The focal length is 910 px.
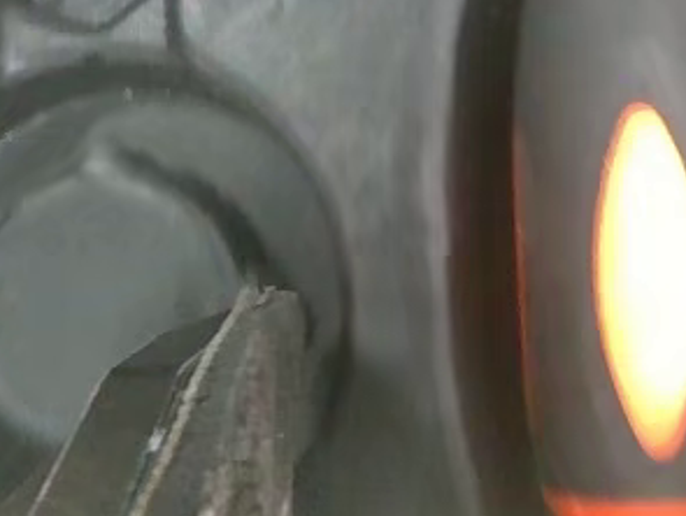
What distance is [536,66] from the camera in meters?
0.094

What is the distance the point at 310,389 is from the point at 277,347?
0.034 ft

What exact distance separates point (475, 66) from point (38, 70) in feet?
0.169

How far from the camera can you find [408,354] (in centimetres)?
9.7

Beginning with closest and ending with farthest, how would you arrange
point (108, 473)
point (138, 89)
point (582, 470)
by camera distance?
point (108, 473) → point (582, 470) → point (138, 89)

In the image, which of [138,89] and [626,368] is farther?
[138,89]

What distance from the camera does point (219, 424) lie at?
0.072 metres

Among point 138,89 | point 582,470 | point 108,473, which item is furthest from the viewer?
point 138,89

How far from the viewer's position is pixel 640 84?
88 mm

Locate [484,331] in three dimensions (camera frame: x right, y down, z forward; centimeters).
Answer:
(1.5, 0.8, 9.8)

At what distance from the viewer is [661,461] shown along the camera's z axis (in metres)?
0.087

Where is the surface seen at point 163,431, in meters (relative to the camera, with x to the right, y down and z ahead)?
(-0.013, 0.013, 0.071)

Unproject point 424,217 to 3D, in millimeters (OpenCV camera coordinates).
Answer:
(9, -4, 98)

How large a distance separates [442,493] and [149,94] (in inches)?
2.23

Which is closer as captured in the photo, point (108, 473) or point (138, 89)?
point (108, 473)

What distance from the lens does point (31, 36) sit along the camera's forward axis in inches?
4.38

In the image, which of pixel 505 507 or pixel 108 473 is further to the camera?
pixel 505 507

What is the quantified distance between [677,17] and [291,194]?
4.6cm

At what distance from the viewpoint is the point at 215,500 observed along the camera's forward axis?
0.227 ft

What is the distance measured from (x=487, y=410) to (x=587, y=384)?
0.039 feet

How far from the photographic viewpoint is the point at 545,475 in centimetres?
9.4

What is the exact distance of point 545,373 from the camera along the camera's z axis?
3.66 inches
